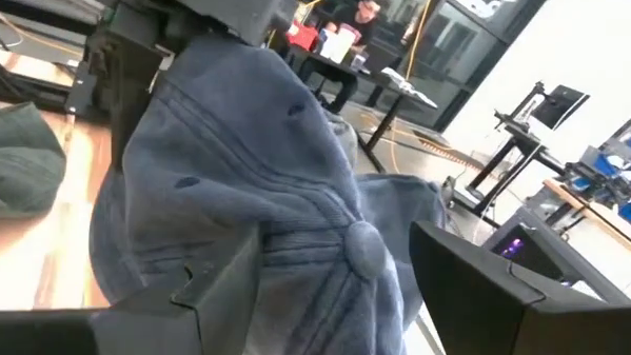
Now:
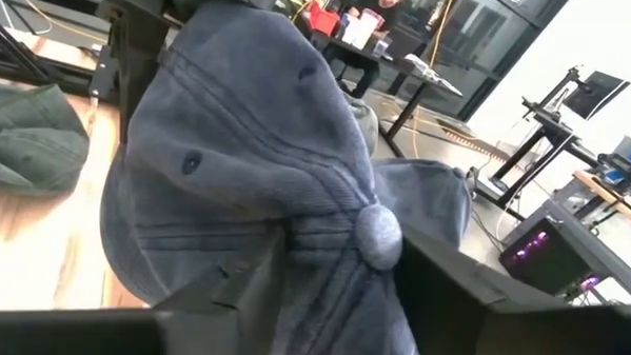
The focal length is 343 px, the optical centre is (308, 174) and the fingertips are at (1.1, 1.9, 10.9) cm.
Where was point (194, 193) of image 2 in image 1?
[188, 219]
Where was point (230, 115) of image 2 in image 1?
[224, 146]
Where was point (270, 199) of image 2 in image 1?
[261, 220]
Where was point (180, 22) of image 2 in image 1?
[170, 51]
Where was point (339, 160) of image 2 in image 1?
[328, 185]
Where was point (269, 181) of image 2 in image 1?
[261, 205]
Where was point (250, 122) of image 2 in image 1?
[243, 153]
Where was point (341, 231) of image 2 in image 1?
[332, 245]
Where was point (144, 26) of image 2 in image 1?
[138, 58]
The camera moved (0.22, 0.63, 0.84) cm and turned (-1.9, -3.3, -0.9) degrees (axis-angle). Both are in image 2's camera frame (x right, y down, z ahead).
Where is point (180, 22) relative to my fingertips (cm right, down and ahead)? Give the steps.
Same point in image 1: (170, 51)
Lens distortion: small
Corrected for the turn = (170, 51) rotated by (1.9, 3.3, 0.9) degrees = (193, 39)
Shift in y = 39 - 22 = 17 px
Pixels from centre = 39 - 174 = -135 px
Depth = (focal length * move down - pixels from centre * move ahead) / shift = (343 * 0.63 - (-135) * 0.84) / 17 = (216.09 - (-113.4)) / 17 = 329.49 / 17 = 19.4 cm
Right of the camera = (x - centre x) * depth / focal length = (180 - 308) * 19.4 / 343 = -7.2 cm
Down from the camera = (y - centre y) * depth / focal length = (22 - 174) * 19.4 / 343 = -8.6 cm
From the fingertips = (right, down, depth) - fingertips = (-7.2, -8.6, 19.4) - (1.1, 1.9, 10.9) = (-8.3, -10.5, 8.5) cm
Between the fingers? no
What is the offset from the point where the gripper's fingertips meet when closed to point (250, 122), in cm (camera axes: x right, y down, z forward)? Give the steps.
Same point in image 1: (243, 153)
Lens distortion: small
Corrected for the turn = (243, 153) rotated by (1.9, 3.3, 0.9) degrees = (264, 141)
Shift in y = 141 - 122 = 19 px
Pixels from centre = 141 - 174 = -33 px
Depth = (focal length * move down - pixels from centre * move ahead) / shift = (343 * 0.63 - (-33) * 0.84) / 19 = (216.09 - (-27.72)) / 19 = 243.81 / 19 = 12.8 cm
Right of the camera = (x - centre x) * depth / focal length = (250 - 308) * 12.8 / 343 = -2.2 cm
Down from the camera = (y - centre y) * depth / focal length = (122 - 174) * 12.8 / 343 = -1.9 cm
From the fingertips = (right, down, depth) - fingertips = (-2.2, -1.9, 12.8) - (1.1, 1.9, 10.9) = (-3.3, -3.8, 1.9) cm
Between the fingers? no
